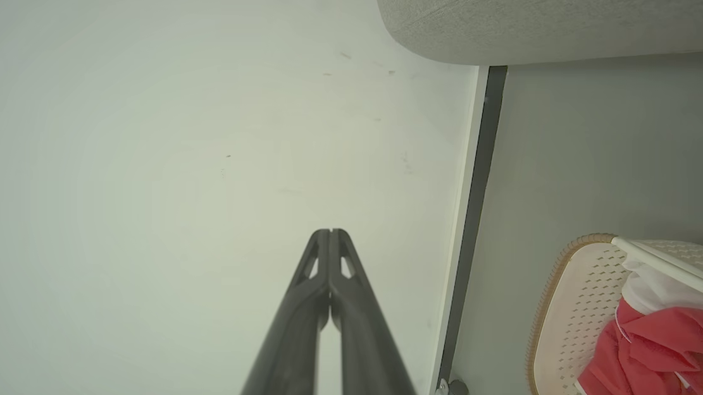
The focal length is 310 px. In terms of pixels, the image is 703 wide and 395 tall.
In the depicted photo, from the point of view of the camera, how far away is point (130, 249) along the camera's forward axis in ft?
2.14

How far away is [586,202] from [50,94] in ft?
3.02

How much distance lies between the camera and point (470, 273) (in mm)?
823

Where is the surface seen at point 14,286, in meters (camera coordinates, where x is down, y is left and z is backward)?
(0.194, 0.748, -0.622)

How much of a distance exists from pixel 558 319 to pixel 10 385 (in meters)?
1.26

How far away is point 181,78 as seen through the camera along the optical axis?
564 millimetres

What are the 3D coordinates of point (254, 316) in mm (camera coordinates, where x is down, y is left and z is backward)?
(306, 248, -766)

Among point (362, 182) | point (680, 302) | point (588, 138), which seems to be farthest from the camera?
point (362, 182)

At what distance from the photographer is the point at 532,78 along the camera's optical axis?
603 mm

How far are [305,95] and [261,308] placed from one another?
20.40 inches

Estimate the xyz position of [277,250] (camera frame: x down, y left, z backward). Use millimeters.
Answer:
(123, 172, -715)

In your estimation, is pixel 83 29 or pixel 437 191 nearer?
pixel 83 29

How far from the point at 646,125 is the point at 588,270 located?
0.678 feet

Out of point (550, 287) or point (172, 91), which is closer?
point (550, 287)

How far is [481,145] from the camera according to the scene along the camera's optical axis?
2.287 feet

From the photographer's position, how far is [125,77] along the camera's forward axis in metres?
0.55

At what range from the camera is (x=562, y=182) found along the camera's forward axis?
54.2 cm

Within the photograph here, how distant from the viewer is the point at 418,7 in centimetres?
33.9

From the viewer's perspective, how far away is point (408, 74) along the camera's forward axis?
0.62m

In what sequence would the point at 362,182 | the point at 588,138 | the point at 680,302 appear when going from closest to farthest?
the point at 680,302 → the point at 588,138 → the point at 362,182

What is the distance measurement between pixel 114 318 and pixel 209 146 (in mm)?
498

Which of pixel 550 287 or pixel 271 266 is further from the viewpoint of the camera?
pixel 271 266

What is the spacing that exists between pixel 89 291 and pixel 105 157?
1.074 feet
